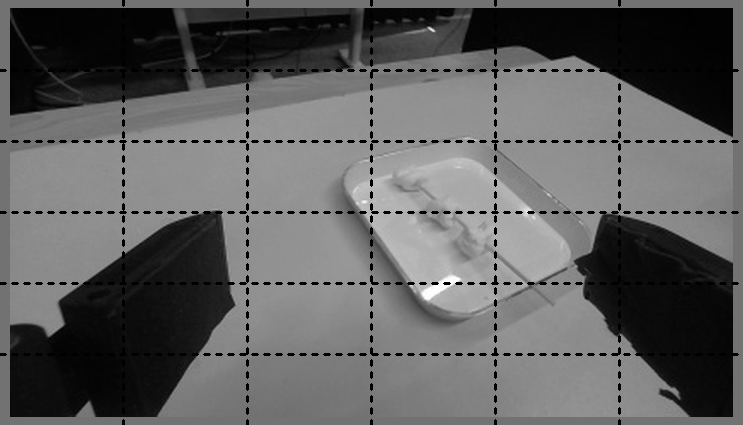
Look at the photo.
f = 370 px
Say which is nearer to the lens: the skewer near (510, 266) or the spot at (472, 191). The skewer near (510, 266) is nearer.
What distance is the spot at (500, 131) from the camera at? Somewhere near 0.389 m.
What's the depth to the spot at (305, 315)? Depth: 0.220 m.
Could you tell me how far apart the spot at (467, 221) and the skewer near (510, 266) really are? The distance is about 0.053 m.
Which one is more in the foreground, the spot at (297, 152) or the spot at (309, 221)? The spot at (309, 221), I think.
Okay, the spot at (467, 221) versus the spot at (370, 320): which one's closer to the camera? The spot at (370, 320).
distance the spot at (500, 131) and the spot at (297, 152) Straight line: 0.212 m.
